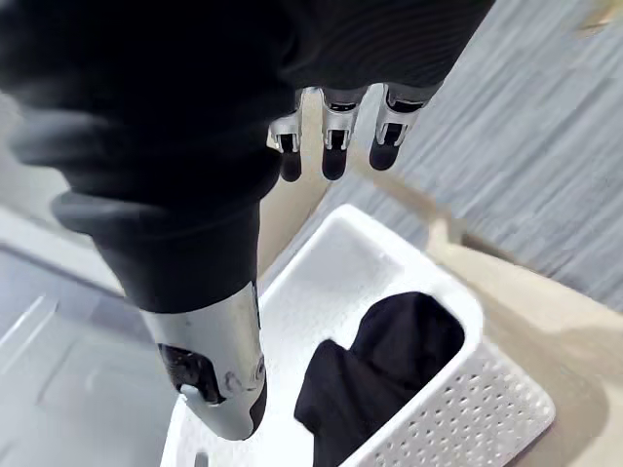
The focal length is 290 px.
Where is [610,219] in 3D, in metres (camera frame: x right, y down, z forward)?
(0.604, -0.027, 0.606)

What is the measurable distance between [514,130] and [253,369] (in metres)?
0.955

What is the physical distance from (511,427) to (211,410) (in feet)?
0.754

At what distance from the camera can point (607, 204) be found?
618 mm

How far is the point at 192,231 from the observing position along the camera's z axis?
5.1 cm

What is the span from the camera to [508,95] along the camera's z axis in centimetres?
83.7

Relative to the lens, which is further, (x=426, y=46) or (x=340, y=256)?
(x=340, y=256)

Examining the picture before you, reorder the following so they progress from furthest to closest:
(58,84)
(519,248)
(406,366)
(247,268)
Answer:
1. (519,248)
2. (406,366)
3. (247,268)
4. (58,84)

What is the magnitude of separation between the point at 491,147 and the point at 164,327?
37.38 inches

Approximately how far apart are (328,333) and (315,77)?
36.5 centimetres

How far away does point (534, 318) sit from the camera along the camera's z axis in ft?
0.810

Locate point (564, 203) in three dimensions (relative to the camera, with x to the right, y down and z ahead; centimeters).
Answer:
(55.7, -6.6, 66.5)

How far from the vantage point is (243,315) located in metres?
0.065

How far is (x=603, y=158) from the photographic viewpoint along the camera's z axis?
0.648m

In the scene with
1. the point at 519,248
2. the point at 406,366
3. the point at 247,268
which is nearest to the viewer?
the point at 247,268

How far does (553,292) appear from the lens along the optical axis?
0.249m

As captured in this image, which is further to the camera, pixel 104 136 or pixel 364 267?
pixel 364 267

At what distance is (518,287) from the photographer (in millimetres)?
268

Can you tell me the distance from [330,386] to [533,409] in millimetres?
198

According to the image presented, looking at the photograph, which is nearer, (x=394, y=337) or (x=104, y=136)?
(x=104, y=136)

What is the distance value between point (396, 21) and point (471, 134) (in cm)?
94.0

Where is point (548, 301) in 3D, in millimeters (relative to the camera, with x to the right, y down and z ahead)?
(196, 57, 248)

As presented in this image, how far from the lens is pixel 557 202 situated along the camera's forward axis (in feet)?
2.216
